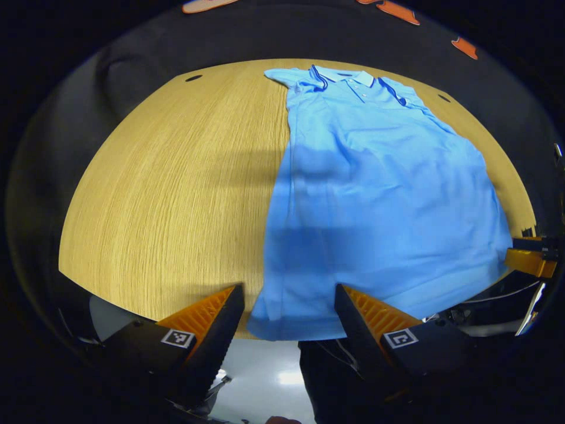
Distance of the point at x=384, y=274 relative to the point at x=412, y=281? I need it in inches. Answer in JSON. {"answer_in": 1.4}
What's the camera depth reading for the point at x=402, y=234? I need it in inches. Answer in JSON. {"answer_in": 6.1}
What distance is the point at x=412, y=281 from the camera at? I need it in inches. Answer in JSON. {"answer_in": 5.3}
